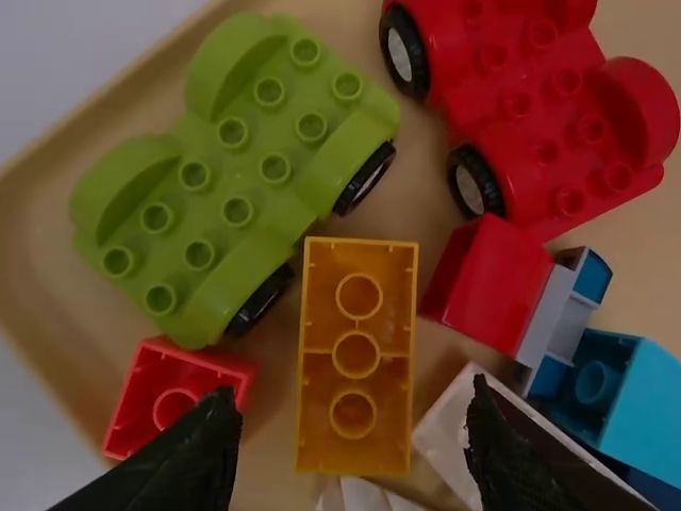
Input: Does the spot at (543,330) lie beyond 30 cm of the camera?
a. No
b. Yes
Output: a.
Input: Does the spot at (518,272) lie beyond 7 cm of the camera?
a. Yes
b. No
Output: a.
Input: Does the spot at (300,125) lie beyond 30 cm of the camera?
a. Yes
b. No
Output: b.
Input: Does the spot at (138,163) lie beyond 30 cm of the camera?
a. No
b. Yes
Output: a.
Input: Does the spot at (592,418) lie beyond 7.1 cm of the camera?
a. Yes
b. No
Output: a.
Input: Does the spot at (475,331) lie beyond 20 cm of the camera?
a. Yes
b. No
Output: b.
